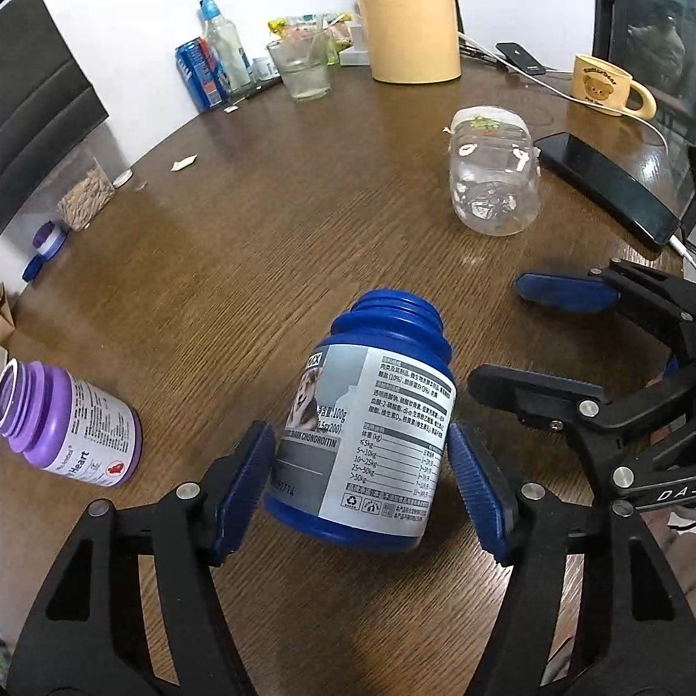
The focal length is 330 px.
the blue open-mouthed bottle width, estimated:
56 millimetres.
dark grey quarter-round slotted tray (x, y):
No dark grey quarter-round slotted tray visible.
black phone pixel:
(606, 185)
